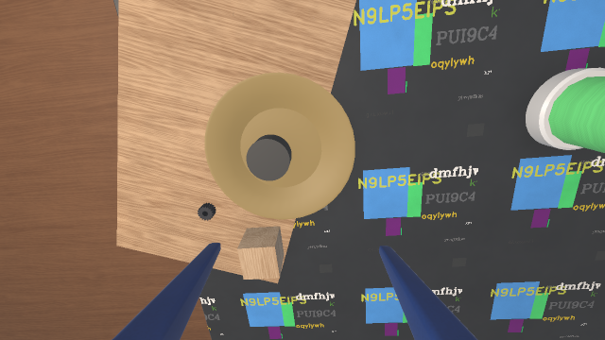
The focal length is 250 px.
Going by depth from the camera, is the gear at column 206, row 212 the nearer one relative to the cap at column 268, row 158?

no

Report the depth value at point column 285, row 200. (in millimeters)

That's 342mm.

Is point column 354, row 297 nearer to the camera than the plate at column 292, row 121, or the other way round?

Closer: the plate at column 292, row 121

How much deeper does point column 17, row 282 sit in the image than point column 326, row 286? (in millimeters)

by 872mm

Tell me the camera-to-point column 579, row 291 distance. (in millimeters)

Maybe 385mm.

